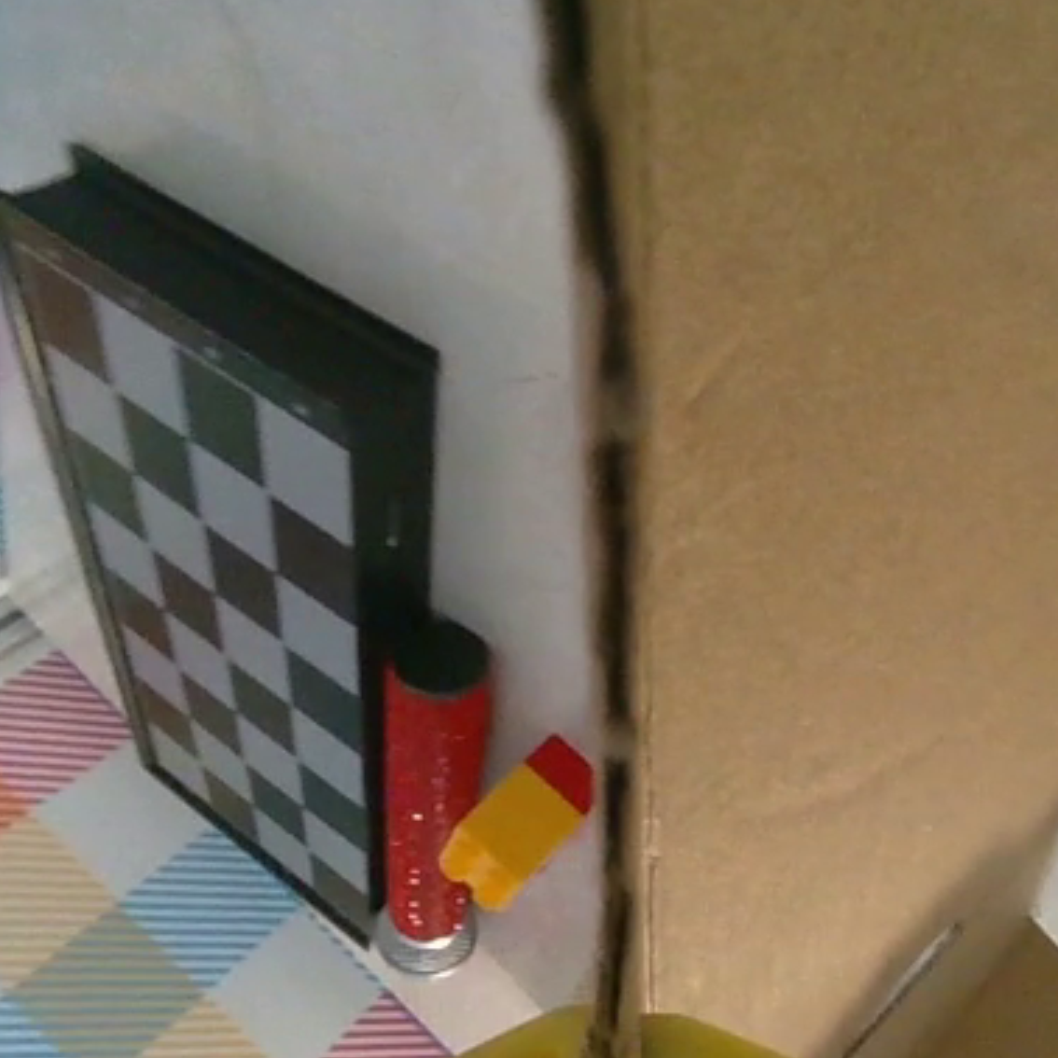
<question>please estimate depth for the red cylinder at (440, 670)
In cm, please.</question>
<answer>Approx. 41.2 cm</answer>
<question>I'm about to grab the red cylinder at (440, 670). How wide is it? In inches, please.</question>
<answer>Approx. 1.5 in</answer>
